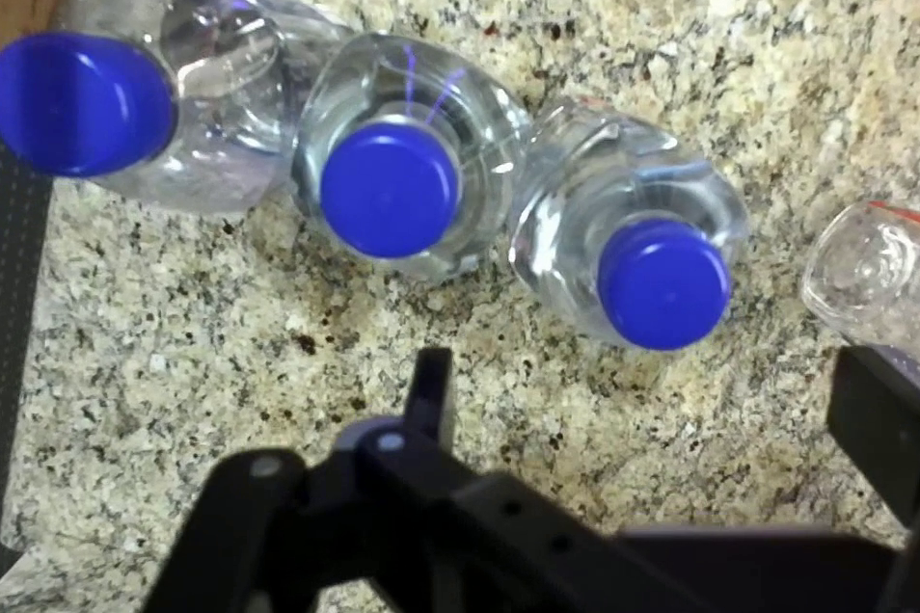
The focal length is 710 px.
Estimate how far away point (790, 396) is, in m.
0.377
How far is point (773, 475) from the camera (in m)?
0.394
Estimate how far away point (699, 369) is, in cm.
37.0
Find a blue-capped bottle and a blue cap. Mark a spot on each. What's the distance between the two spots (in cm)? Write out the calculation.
Blue-capped bottle: pixel (415, 126), depth: about 15.7 cm
Blue cap: pixel (80, 95), depth: about 14.3 cm
Difference in the image plane: about 6.6 cm
Depth difference = 15.7 - 14.3 = 1.4 cm
Straight-line distance = sqrt(difference in the image plane^2 + depth difference^2) = sqrt(6.6^2 + 1.4^2) = 6.7 cm
